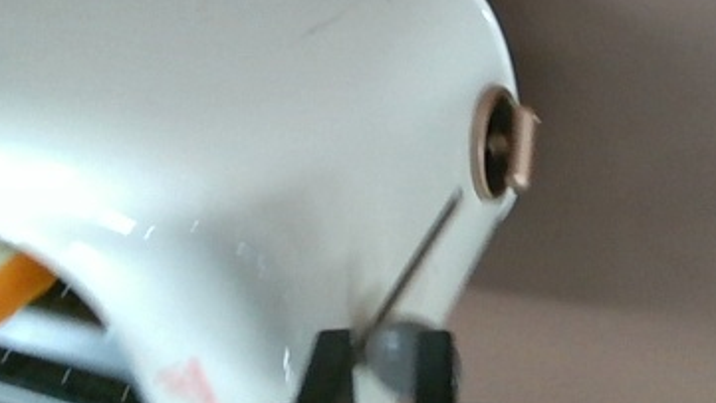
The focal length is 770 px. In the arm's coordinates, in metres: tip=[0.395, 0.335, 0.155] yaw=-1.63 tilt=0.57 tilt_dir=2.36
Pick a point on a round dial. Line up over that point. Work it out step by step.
Round dial: at (502, 153)
Going straight down, the gripper lands at: (574, 35)
Gap right in the picture ≈ -0.012 m
Gap up in the picture ≈ -0.025 m
Picture right, in the arm's axes = (cos(yaw), sin(yaw)) = (cos(-1.63), sin(-1.63)) = (-0.059, -0.998)
Picture up, in the arm's axes = (-sin(yaw), cos(yaw)) = (0.998, -0.059)
Move = gap right × picture right + gap up × picture up = -0.012 × (-0.059, -0.998) + (-0.025) × (0.998, -0.059) = (-0.024, 0.013) m
Goal = tip + move = (0.395, 0.335) + (-0.024, 0.013) = (0.371, 0.348) m
Length of the move = √((-0.024)² + 0.013²) = 0.027 m
Already lined up (within 0.02 m)? 0.027 ≥ 0.02, so no
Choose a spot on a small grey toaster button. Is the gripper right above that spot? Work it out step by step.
Small grey toaster button: at (399, 344)
Going straight down, the gripper lands at: (574, 35)
Gap right in the picture ≈ -0.004 m
Gap up in the picture ≈ -0.012 m
Picture right, in the arm's axes = (cos(yaw), sin(yaw)) = (cos(-1.63), sin(-1.63)) = (-0.059, -0.998)
Picture up, in the arm's axes = (-sin(yaw), cos(yaw)) = (0.998, -0.059)
Move = gap right × picture right + gap up × picture up = -0.004 × (-0.059, -0.998) + (-0.012) × (0.998, -0.059) = (-0.012, 0.005) m
Goal = tip + move = (0.395, 0.335) + (-0.012, 0.005) = (0.383, 0.340) m
Length of the move = √((-0.012)² + 0.005²) = 0.013 m
Lined up (within 0.02 m)? 0.013 < 0.02, so yes
